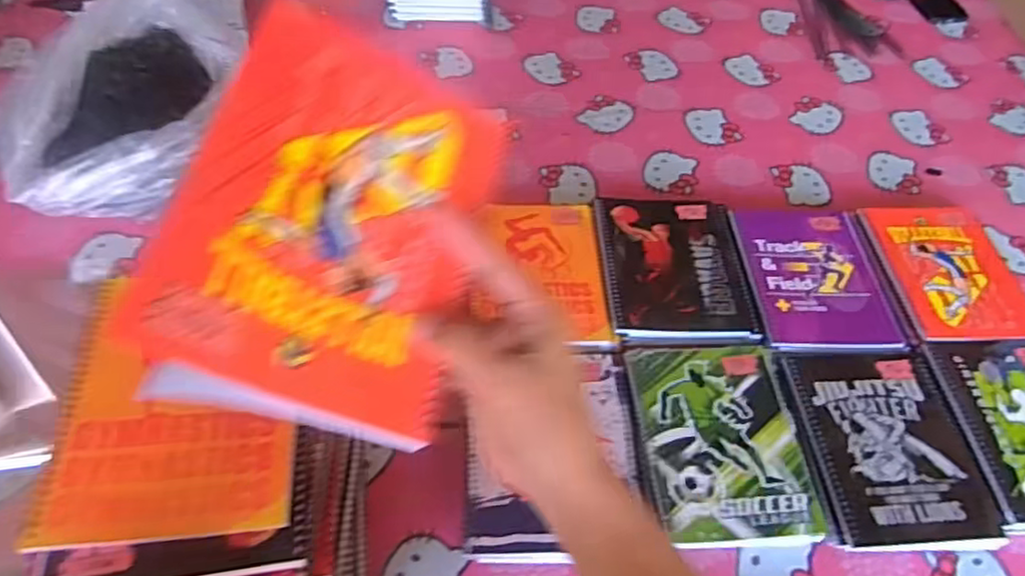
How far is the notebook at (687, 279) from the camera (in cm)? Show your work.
Edge pixels: (594, 203), (759, 336)
Actual span ≈ 24.5 cm
Span in pixels = √((759 − 594)² + (336 − 203)²) = 212 px
Focal length ≈ 680 px
Distance = focal length × actual span / span in pixels = 680 × 24.5 / 212 = 78.6 cm
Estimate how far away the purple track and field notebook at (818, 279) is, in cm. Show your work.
Edge pixels: (730, 212), (907, 346)
Actual span ≈ 25.9 cm
Span in pixels = √((907 − 730)² + (346 − 212)²) = 222 px
Distance = focal length × actual span / span in pixels = 680 × 25.9 / 222 = 79.3 cm
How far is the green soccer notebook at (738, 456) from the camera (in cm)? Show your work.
Edge pixels: (625, 352), (826, 533)
Actual span ≈ 26.2 cm
Span in pixels = √((826 − 625)² + (533 − 352)²) = 270 px
Distance = focal length × actual span / span in pixels = 680 × 26.2 / 270 = 66.0 cm
